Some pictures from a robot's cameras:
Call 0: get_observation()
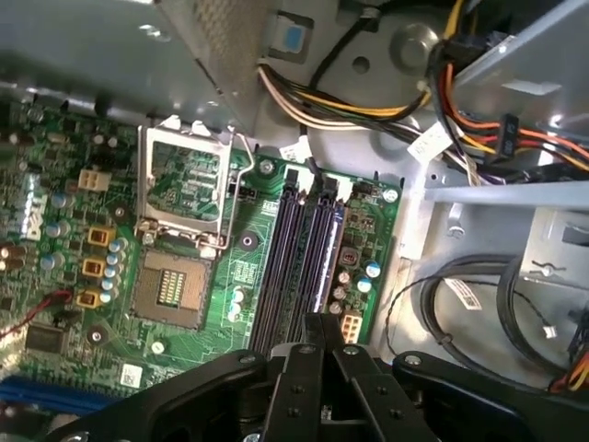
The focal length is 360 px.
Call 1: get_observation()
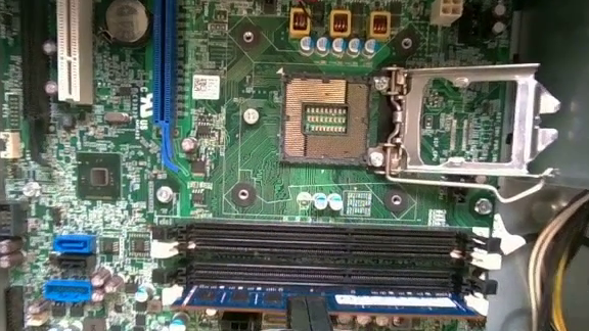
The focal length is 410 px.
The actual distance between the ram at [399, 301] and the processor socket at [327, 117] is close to 9 centimetres.
